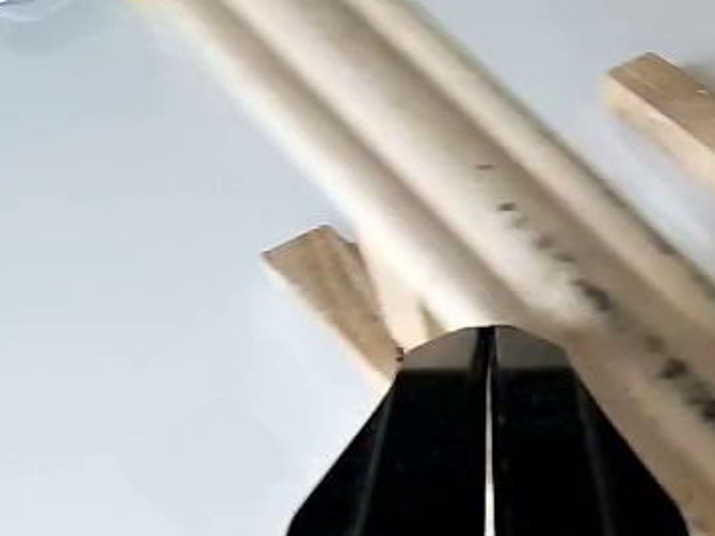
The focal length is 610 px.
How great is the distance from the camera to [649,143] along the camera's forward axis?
29.8 centimetres

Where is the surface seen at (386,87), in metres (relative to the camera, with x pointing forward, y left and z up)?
(0.140, -0.007, 0.040)

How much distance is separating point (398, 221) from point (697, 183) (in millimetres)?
218

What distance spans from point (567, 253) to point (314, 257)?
0.188 meters

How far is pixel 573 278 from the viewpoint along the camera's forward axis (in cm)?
11.1

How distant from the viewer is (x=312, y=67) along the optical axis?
154 mm

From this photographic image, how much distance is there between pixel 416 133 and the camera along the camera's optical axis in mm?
131

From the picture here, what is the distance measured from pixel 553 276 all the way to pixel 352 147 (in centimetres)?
5.4

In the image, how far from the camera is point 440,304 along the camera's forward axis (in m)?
0.119

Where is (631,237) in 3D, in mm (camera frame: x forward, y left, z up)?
(116, -55, 6)

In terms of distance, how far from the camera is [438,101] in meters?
0.134

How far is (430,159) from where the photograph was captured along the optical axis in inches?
5.04

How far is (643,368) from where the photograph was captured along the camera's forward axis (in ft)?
0.331

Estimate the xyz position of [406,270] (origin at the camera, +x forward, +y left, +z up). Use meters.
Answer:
(0.124, -0.010, 0.000)

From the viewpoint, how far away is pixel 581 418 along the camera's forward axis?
68 mm

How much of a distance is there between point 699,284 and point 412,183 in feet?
0.203
